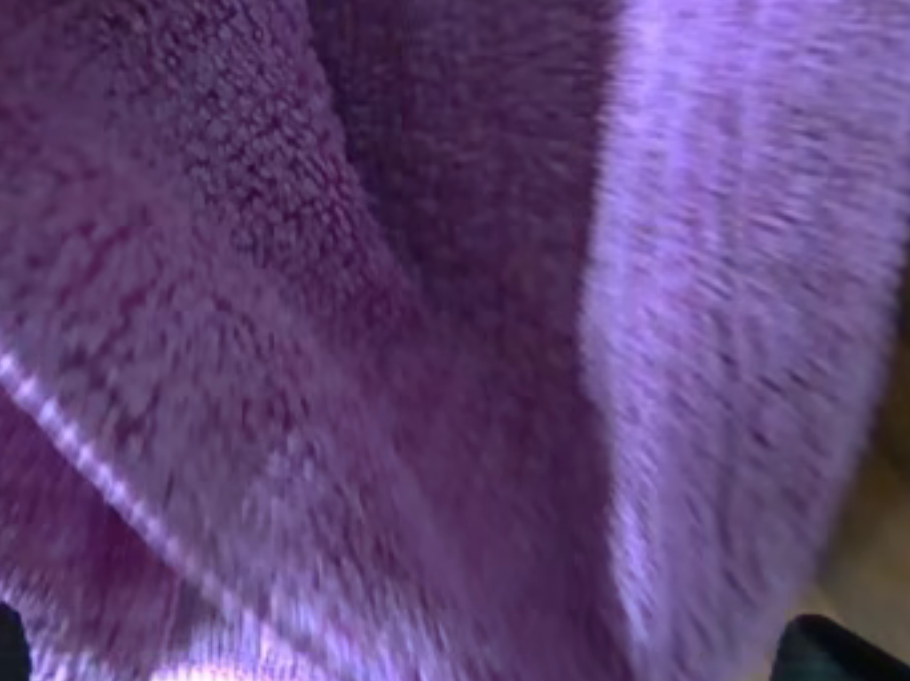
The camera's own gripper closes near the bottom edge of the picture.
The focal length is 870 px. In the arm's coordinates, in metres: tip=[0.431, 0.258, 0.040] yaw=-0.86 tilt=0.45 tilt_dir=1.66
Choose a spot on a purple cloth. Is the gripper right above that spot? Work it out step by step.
Purple cloth: at (323, 216)
Where the gripper would land: (429, 629)
Gap right in the image ≈ -0.020 m
Gap up in the image ≈ 0.050 m
Image right, in the arm's axes = (cos(yaw), sin(yaw)) = (cos(-0.86), sin(-0.86)) = (0.652, -0.758)
Image up, in the arm's axes = (-sin(yaw), cos(yaw)) = (0.758, 0.652)
Move = gap right × image right + gap up × image up = -0.020 × (0.652, -0.758) + 0.050 × (0.758, 0.652) = (0.025, 0.048) m
Goal = tip + move = (0.431, 0.258) + (0.025, 0.048) = (0.456, 0.306) m
Length of the move = √(0.025² + 0.048²) = 0.054 m
Lined up (within 0.02 m)? 0.054 ≥ 0.02, so no
